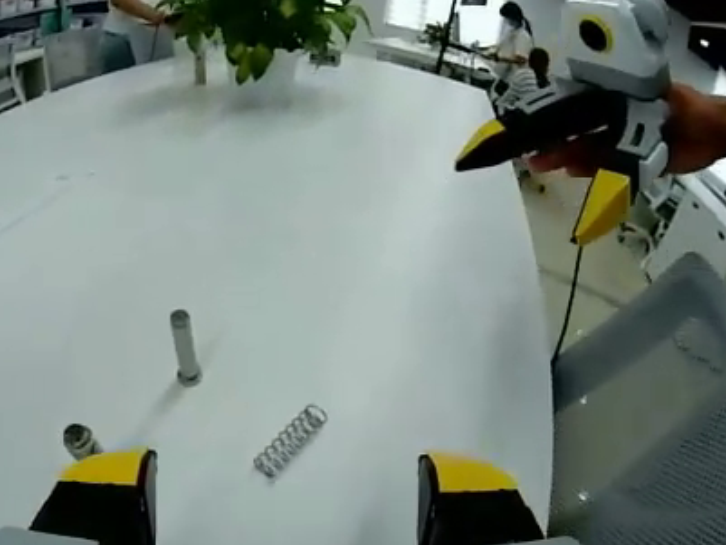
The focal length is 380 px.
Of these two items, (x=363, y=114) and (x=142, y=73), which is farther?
(x=142, y=73)

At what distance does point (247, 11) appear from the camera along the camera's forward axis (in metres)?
0.53

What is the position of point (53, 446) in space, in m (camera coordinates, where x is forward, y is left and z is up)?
(0.153, 0.177, -0.104)

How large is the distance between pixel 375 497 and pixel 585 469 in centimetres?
17.5

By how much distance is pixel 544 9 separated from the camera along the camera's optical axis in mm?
3757

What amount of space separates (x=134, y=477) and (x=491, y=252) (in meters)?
0.41

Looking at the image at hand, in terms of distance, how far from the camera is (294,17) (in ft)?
1.86

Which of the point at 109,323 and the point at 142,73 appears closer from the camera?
the point at 109,323

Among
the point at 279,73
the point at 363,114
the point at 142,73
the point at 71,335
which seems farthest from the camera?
the point at 142,73

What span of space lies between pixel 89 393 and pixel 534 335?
1.184ft

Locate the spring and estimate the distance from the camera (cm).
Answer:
(288,439), 20.6 cm

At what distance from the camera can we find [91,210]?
1.095 ft

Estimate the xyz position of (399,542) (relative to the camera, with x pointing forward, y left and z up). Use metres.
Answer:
(0.171, -0.026, -0.145)

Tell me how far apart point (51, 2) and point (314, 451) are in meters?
5.91

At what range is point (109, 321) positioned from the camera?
0.24 m

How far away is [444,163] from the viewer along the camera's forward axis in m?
0.62

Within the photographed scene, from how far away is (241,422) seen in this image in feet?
0.68

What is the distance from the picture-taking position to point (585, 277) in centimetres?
208.8
